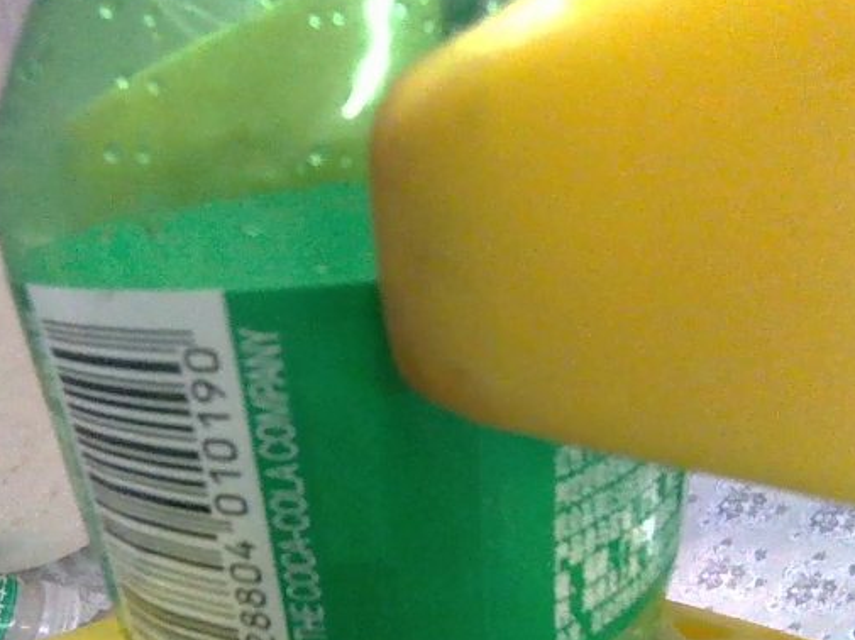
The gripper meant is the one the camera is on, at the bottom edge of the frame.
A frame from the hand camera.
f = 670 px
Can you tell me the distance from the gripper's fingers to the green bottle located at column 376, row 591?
The green bottle located at column 376, row 591 is 4.4 centimeters away.
